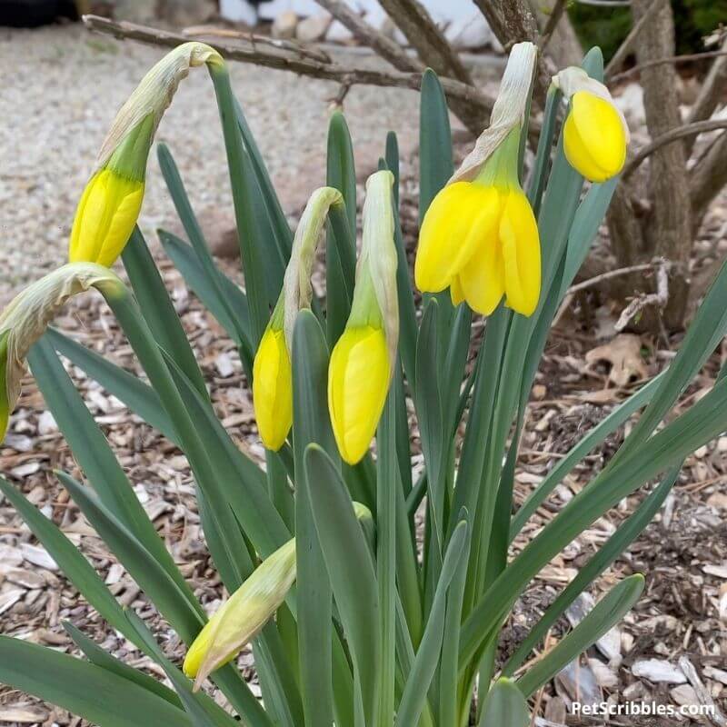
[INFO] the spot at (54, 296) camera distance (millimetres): 303
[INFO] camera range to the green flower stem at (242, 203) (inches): 14.9
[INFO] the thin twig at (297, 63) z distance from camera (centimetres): 63.3
